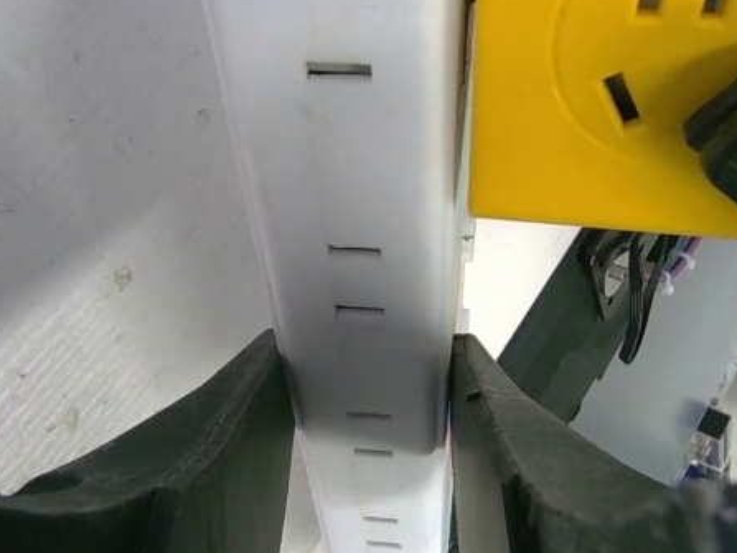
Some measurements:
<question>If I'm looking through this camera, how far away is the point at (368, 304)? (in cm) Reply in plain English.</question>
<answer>Relative to the camera, the point at (368, 304) sits at a depth of 11 cm.</answer>
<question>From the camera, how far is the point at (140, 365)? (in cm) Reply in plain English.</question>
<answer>The camera sees the point at (140, 365) at a depth of 19 cm.</answer>
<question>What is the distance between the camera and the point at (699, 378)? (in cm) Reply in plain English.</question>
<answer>In camera coordinates, the point at (699, 378) has a depth of 70 cm.</answer>
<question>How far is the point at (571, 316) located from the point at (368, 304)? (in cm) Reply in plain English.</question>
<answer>Between the point at (571, 316) and the point at (368, 304), the distance is 30 cm.</answer>
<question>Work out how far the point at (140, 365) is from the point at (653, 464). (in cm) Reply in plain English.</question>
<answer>The point at (140, 365) and the point at (653, 464) are 61 cm apart.</answer>
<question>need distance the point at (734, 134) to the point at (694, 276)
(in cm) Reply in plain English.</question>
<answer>The point at (694, 276) lies at a distance from the point at (734, 134) of about 54 cm.</answer>
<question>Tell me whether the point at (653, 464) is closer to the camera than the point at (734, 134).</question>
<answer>no</answer>
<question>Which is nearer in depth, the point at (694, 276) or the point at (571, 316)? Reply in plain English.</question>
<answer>Depth-wise, of the point at (694, 276) and the point at (571, 316), the nearer is the point at (571, 316).</answer>
